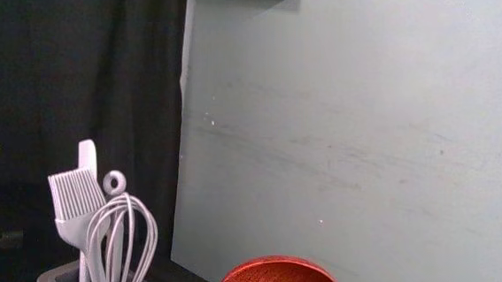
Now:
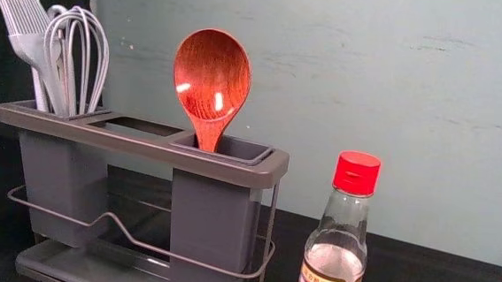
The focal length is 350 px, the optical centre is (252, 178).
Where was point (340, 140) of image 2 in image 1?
[428, 256]
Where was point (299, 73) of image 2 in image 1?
[386, 175]
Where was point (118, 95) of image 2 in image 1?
[194, 166]
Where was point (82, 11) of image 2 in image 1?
[130, 200]
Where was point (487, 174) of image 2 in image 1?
out of view
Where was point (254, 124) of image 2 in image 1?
[328, 219]
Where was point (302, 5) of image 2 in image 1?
[397, 104]
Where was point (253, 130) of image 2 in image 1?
[327, 226]
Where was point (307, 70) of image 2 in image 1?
[396, 173]
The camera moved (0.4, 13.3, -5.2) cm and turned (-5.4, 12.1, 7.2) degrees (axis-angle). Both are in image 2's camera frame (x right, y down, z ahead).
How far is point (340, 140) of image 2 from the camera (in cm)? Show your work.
In image 1: (428, 256)
Lens distortion: small
With the camera's turn undone = (428, 256) rotated by (5.4, -12.1, -7.2) degrees = (347, 201)
Parallax in y = 201 - 140 = 61 px
Pixels from centre = 201 - 178 = 23 px
Depth = (focal length * move down - pixels from centre * move ahead) / parallax = (350 * 13.3 - 23 * (-5.2)) / 61 = (4655 - (-119.6)) / 61 = 4774.6 / 61 = 78.3 cm
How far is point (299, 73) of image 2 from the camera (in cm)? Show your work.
In image 1: (386, 175)
Lens distortion: small
With the camera's turn undone = (386, 175) rotated by (5.4, -12.1, -7.2) degrees = (304, 131)
Parallax in y = 131 - 73 = 58 px
Pixels from centre = 131 - 178 = -47 px
Depth = (focal length * move down - pixels from centre * move ahead) / parallax = (350 * 13.3 - (-47) * (-5.2)) / 58 = (4655 - 244.4) / 58 = 4410.6 / 58 = 76.0 cm
